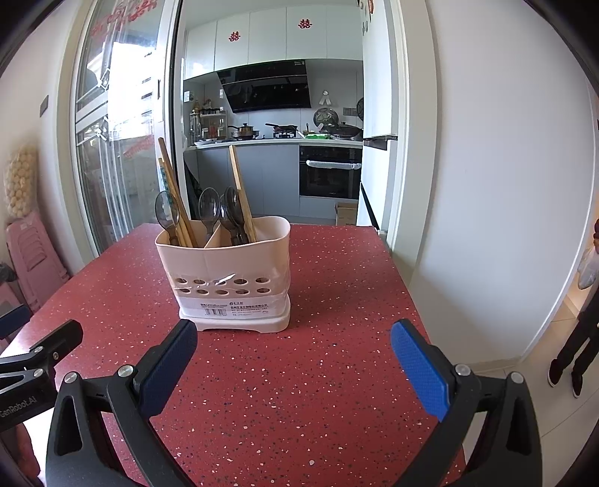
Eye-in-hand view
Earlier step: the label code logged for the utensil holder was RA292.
What depth would a depth sensor at the camera report for the spot at pixel <369, 115>? (in mm) Tell me briefly. The camera is 905 mm from the spot at pixel <369, 115>.
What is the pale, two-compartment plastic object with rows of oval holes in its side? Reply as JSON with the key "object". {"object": "utensil holder"}
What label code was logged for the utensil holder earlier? The label code logged for the utensil holder was RA292.
What's the depth of the red speckled table @ <337, 374> in this frame? (in mm) Tell me briefly. Roughly 222 mm from the viewpoint.
How far does the camera sit from the holder @ <225, 269>? (in mm) Tell me briefly. Approximately 230 mm.
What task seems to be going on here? Handling utensils in a holder
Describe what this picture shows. A gripper is held over a red speckled table with a pale plastic holder full of spoons and chopsticks, and a kitchen with grey and white cabinets is visible behind it.
